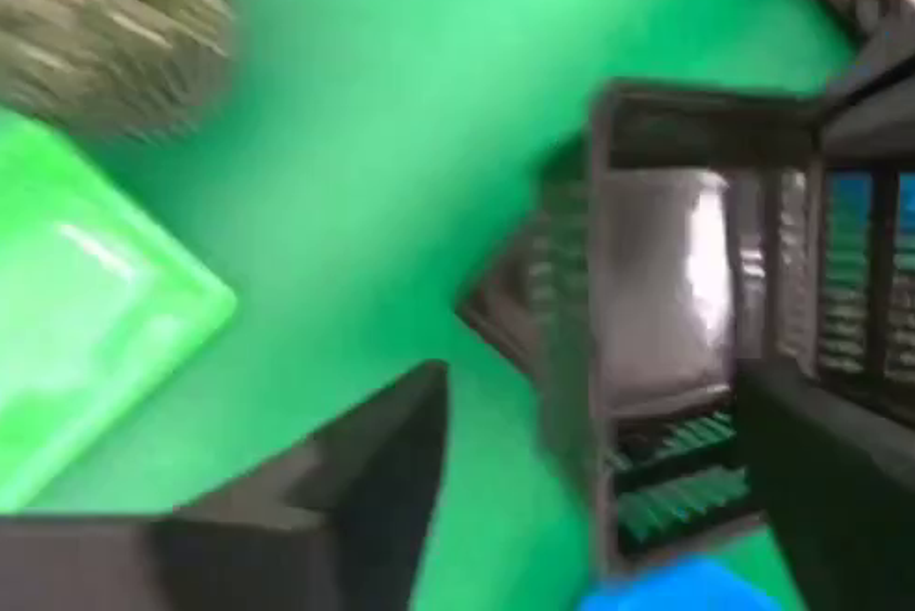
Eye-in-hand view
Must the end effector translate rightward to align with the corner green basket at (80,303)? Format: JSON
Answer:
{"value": false}
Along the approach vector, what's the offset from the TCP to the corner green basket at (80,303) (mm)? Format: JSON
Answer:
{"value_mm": 177}
